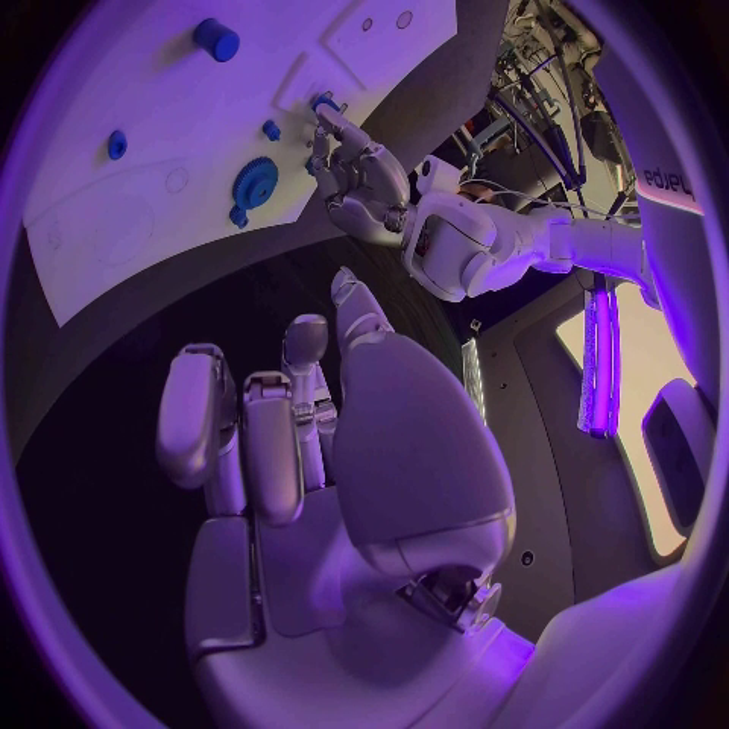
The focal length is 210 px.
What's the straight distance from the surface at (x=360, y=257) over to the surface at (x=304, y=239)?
999 mm
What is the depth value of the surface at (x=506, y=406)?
1539 mm
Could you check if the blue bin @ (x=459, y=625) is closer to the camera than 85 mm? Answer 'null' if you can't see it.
null
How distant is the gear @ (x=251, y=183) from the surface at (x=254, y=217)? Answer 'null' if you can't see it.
81 mm
